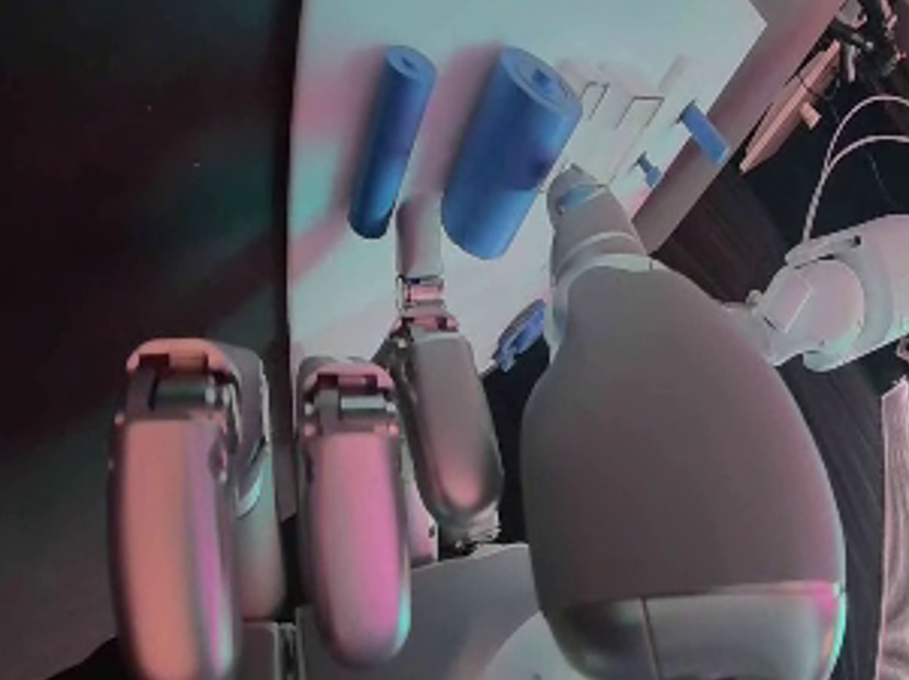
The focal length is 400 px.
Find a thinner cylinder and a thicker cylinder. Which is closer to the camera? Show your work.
Thinner cylinder: at (394, 137), depth: about 10.0 cm
Thicker cylinder: at (511, 152), depth: about 12.7 cm
Comparison: 10.0 < 12.7
Answer: thinner cylinder
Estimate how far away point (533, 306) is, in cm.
38.7
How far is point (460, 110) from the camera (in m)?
0.134
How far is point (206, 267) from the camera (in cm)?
10.4
